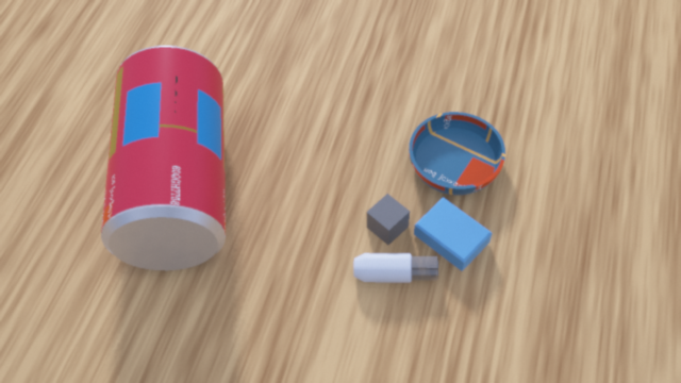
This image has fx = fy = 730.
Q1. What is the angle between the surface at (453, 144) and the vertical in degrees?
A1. 90°

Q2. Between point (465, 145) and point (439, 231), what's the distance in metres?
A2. 0.073 m

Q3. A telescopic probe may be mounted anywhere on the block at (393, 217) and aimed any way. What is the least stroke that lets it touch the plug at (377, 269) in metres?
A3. 0.010 m

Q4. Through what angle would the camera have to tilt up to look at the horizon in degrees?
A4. 57°

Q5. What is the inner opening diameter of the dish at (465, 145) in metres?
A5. 0.055 m

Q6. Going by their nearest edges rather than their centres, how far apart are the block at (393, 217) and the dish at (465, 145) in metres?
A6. 0.026 m

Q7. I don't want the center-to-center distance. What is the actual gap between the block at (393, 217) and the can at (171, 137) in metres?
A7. 0.081 m

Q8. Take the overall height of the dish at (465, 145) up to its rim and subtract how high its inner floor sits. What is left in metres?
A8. 0.011 m

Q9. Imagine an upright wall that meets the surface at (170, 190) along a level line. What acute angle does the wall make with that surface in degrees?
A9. 72°

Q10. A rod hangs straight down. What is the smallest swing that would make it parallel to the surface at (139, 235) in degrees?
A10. 0°

